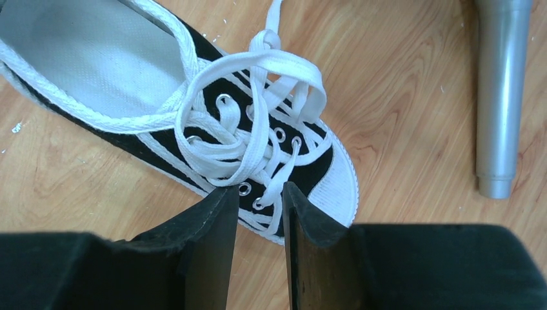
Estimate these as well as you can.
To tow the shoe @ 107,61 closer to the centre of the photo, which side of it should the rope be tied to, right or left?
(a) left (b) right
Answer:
b
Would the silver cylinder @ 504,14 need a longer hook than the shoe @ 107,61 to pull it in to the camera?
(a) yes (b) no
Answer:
a
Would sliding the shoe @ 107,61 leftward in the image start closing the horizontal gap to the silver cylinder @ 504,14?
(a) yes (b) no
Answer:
b
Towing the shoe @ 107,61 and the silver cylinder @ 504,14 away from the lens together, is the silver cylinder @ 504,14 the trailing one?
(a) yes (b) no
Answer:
b
